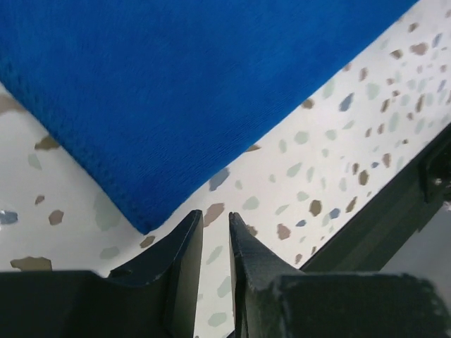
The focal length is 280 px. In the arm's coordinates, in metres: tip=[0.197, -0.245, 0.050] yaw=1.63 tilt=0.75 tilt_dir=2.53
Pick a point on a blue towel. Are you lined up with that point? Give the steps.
Blue towel: at (153, 91)
Going straight down, the gripper lands at: (187, 194)
Error right in the picture ≈ -0.023 m
Error up in the picture ≈ 0.064 m
Picture right, in the arm's axes = (cos(yaw), sin(yaw)) = (cos(1.63), sin(1.63)) = (-0.059, 0.998)
Picture up, in the arm's axes = (-sin(yaw), cos(yaw)) = (-0.998, -0.059)
Move = error right × picture right + error up × picture up = -0.023 × (-0.059, 0.998) + 0.064 × (-0.998, -0.059) = (-0.063, -0.027) m
New position = tip + move = (0.197, -0.245) + (-0.063, -0.027) = (0.134, -0.272) m
Distance to move = √((-0.063)² + (-0.027)²) = 0.069 m
Lined up (within 0.02 m)? 0.069 ≥ 0.02, so no
